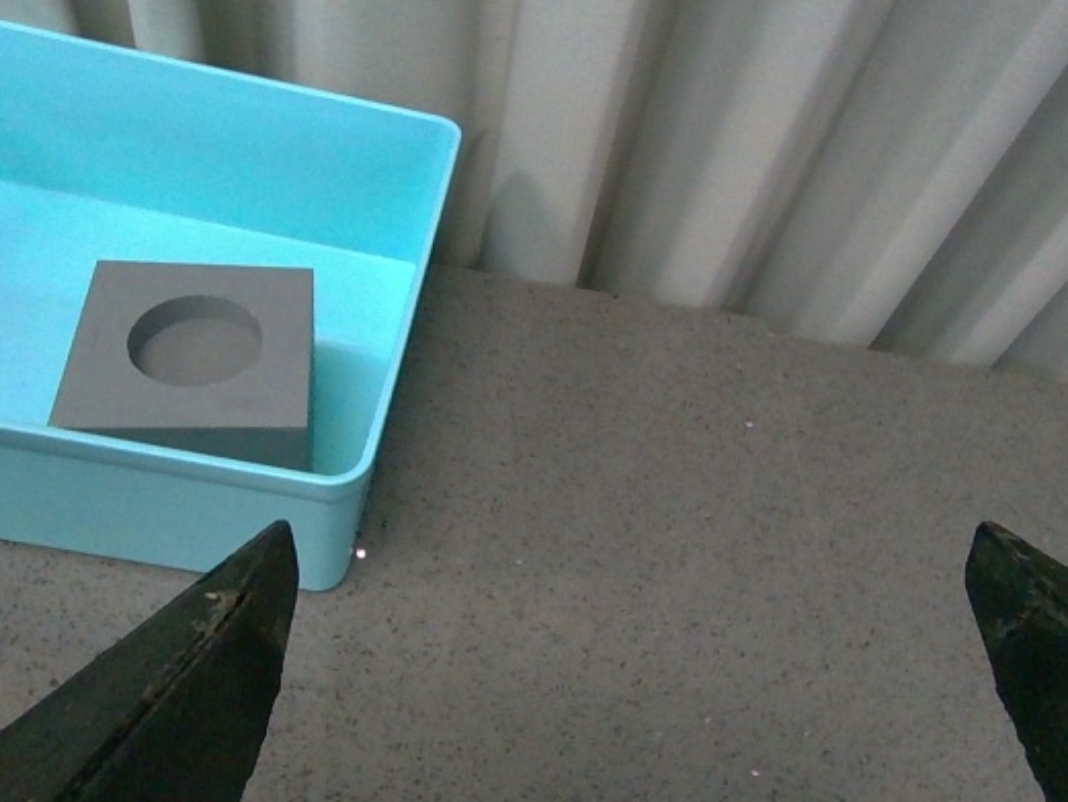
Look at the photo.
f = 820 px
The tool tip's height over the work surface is 9.9 in.
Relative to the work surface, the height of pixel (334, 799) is 0.0 in.
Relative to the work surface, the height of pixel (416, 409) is 0.0 in.
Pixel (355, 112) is 3.8 in above the work surface.
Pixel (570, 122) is 4.4 in above the work surface.
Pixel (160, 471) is 3.4 in above the work surface.
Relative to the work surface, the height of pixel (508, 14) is 5.6 in.
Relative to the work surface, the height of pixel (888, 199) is 3.6 in.
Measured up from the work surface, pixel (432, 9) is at 5.7 in.
